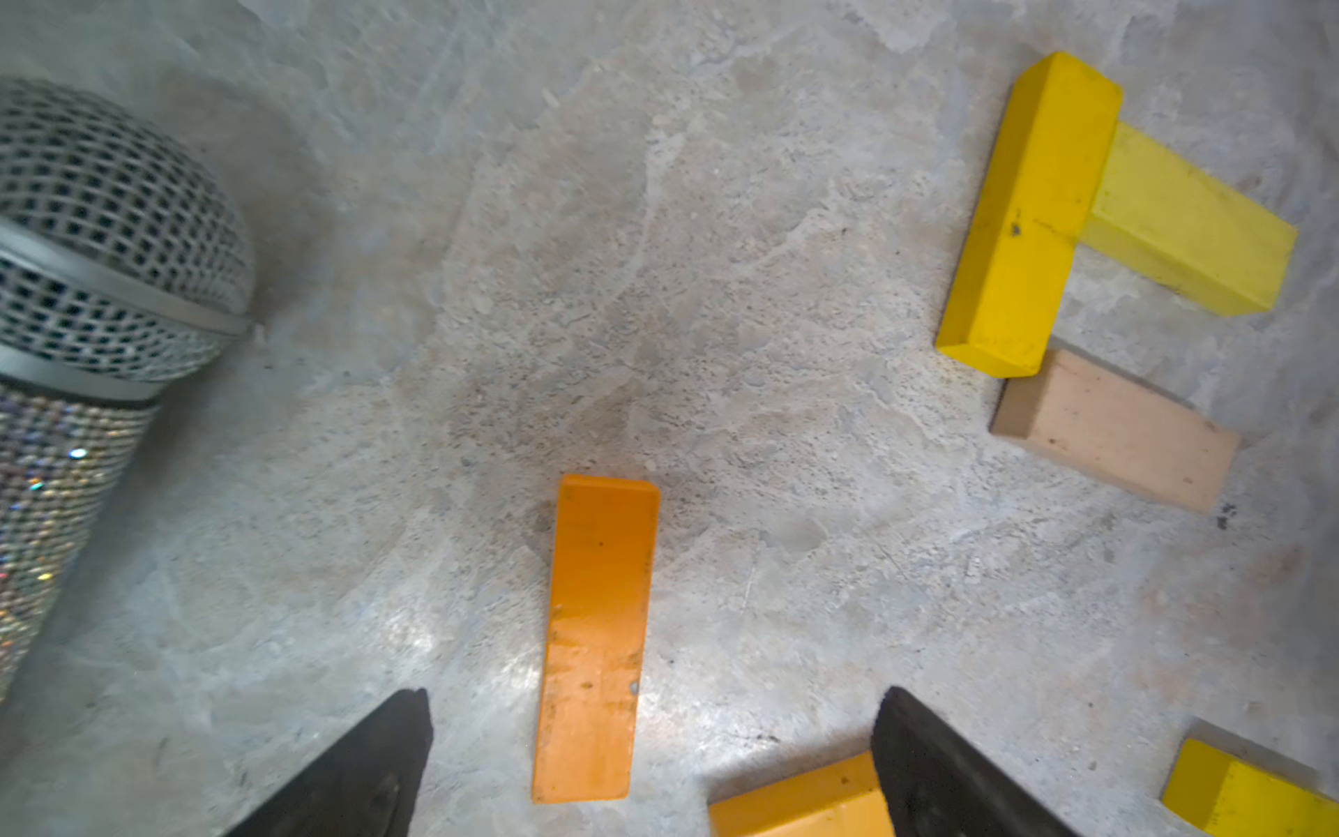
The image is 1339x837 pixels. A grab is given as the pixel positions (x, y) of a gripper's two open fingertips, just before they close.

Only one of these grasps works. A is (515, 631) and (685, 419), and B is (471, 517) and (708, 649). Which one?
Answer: B

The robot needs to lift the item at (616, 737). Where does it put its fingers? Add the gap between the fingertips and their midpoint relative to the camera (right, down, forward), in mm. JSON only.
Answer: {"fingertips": [[506, 627], [675, 631]], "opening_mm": 51, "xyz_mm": [-17, 53, 140]}

